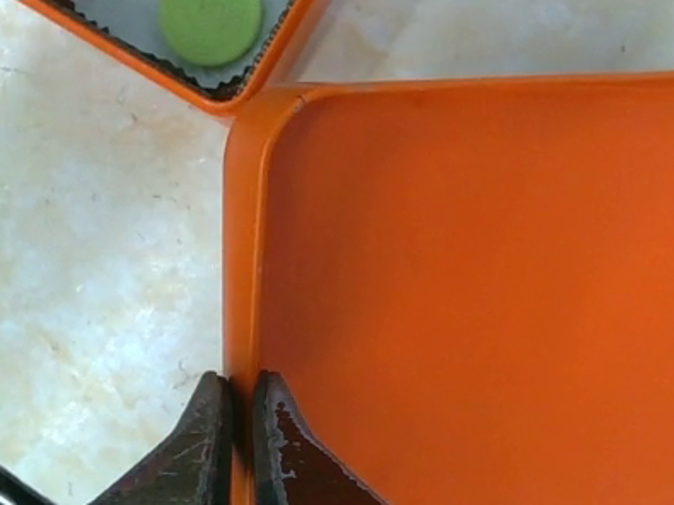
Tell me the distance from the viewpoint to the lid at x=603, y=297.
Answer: ~7.6 inches.
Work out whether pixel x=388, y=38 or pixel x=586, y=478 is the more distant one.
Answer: Pixel x=388, y=38.
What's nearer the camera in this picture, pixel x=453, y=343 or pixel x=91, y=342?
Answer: Pixel x=453, y=343.
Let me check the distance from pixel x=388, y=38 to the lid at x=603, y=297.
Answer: ~7.1 inches.
